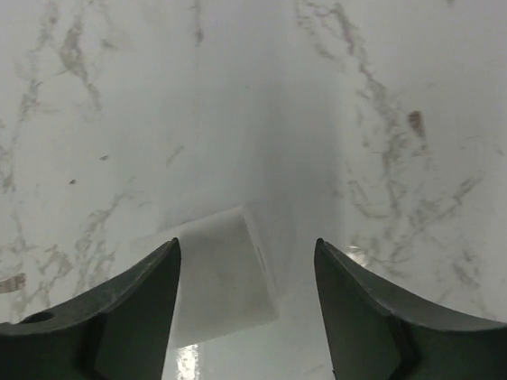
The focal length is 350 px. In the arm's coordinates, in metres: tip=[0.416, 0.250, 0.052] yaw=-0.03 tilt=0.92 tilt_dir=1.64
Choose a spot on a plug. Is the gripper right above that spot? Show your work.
Plug: at (226, 273)
Going straight down, the gripper lands at: (255, 244)
Error right in the picture ~ -0.016 m
Error up in the picture ~ -0.014 m
Picture right, in the arm's axes = (cos(yaw), sin(yaw)) = (cos(-0.03), sin(-0.03)) = (1.000, -0.030)
Picture up, in the arm's axes = (-sin(yaw), cos(yaw)) = (0.030, 1.000)
Move = error right * picture right + error up * picture up = -0.016 * (1.000, -0.030) + (-0.014) * (0.030, 1.000) = (-0.016, -0.014) m
New position = tip + move = (0.416, 0.250) + (-0.016, -0.014) = (0.400, 0.236) m
Length of the move = sqrt((-0.016)**2 + (-0.014)**2) = 0.021 m
Lined up (within 0.02 m)? 0.021 >= 0.02, so no
